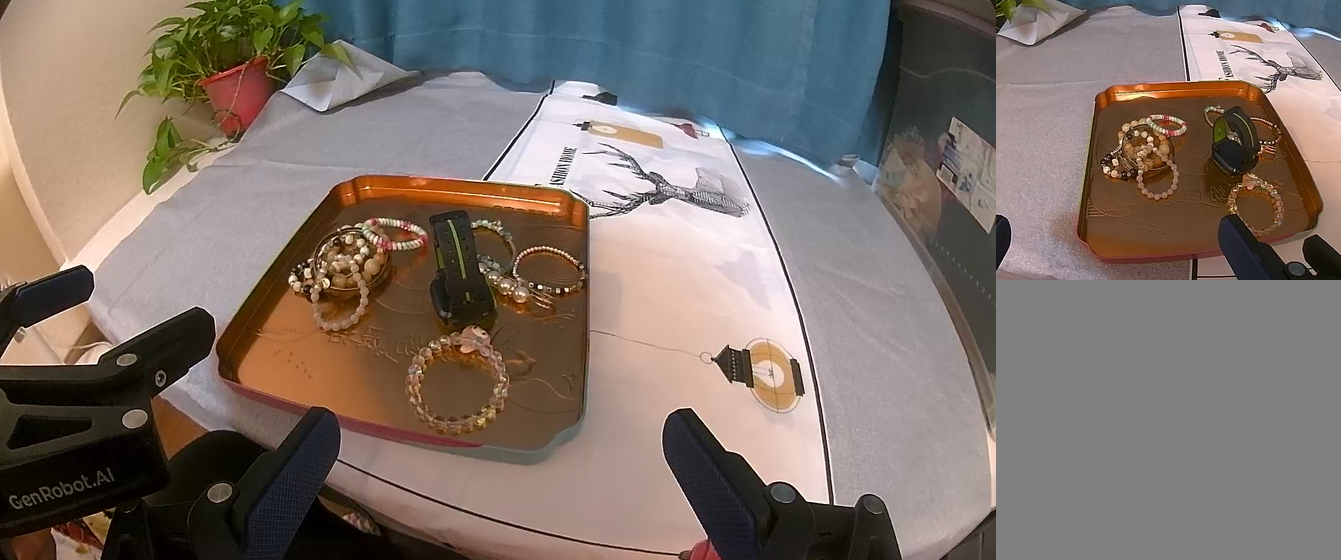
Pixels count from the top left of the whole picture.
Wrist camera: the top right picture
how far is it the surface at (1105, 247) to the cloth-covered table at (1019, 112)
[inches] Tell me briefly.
Roughly 10.7in.
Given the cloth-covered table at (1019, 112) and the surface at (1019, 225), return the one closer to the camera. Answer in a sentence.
The surface at (1019, 225) is nearer the lens.
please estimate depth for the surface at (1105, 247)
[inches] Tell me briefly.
Maybe 8.3in.
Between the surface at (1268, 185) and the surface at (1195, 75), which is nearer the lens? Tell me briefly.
Should be the surface at (1268, 185).
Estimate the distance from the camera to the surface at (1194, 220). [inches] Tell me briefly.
Roughly 9.2in from the viewpoint.
